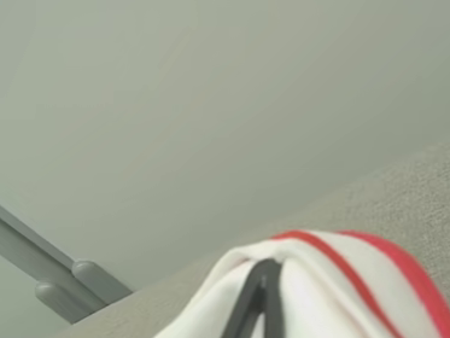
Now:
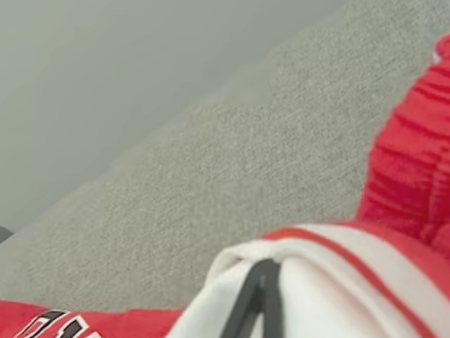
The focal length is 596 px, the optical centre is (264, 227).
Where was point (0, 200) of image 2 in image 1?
[95, 241]
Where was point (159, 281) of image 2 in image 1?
out of view
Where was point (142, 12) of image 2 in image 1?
[259, 87]
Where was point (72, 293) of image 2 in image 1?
out of view
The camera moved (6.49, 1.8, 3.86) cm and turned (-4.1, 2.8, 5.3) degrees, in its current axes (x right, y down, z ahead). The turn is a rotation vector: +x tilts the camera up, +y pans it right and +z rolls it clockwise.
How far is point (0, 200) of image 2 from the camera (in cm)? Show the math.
Match in image 1: (95, 241)
Lens distortion: small
Without the rotation = (95, 241) rotated by (4.1, -2.8, -5.3) degrees = (63, 215)
Shift in x = 63 - 0 = 63 px
Pixels from centre = 63 - 264 = -201 px
Depth = (focal length × move right - pixels from centre × move ahead) / shift = (596 × 6.49 - (-201) × 3.86) / 63 = (3868.04 - (-775.86)) / 63 = 4643.9 / 63 = 73.7 cm
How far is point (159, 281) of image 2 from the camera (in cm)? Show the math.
Match in image 1: out of view, so can't triangulate
Depth by eye ≈ 20.3 cm
